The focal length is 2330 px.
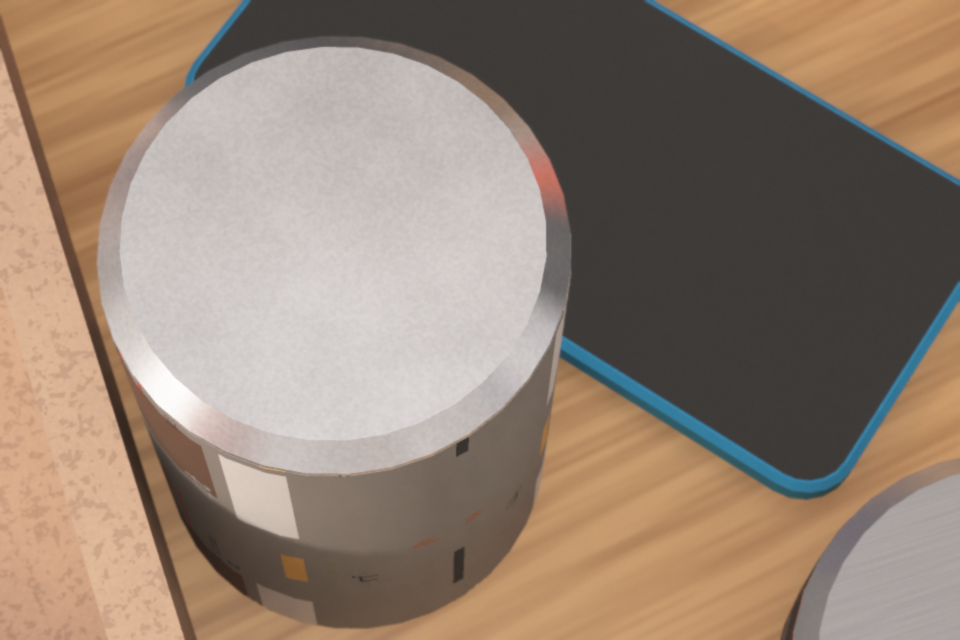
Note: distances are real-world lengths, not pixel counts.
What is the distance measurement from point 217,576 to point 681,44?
0.479ft

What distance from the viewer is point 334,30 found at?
487mm

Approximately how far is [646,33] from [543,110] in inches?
1.11

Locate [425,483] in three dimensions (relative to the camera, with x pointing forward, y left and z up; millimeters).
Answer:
(366, 9, -26)

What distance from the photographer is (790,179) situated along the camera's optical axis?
47.7 centimetres

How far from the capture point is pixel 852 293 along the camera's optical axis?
1.536 ft

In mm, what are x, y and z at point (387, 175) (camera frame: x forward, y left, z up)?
(364, 14, 23)

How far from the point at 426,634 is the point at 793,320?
0.10 m

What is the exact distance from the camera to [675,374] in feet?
1.51

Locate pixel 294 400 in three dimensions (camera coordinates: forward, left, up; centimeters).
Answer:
(35.1, 2.8, -1.2)

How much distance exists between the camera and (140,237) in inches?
14.17

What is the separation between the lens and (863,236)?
0.47m

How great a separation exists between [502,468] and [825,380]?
99mm

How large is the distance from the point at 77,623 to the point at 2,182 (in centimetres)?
9.4

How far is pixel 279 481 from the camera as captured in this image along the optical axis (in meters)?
0.36

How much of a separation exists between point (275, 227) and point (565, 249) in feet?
0.15

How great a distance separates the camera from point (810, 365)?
463 millimetres

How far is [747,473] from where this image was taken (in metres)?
0.46

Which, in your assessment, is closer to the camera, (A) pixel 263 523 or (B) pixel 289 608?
(A) pixel 263 523

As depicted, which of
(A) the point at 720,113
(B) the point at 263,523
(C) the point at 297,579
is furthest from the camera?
(A) the point at 720,113

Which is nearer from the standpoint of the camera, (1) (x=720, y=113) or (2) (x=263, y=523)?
(2) (x=263, y=523)

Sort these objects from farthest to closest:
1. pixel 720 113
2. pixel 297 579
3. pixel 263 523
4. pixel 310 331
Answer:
pixel 720 113
pixel 297 579
pixel 263 523
pixel 310 331

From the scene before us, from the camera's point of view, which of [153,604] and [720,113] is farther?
[720,113]
